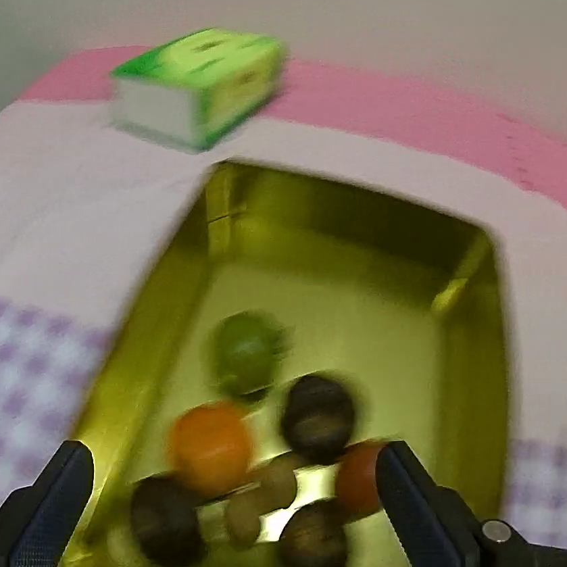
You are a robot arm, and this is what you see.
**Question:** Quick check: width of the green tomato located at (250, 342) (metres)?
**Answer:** 0.033

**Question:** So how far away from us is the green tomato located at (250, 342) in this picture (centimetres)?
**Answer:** 18.8

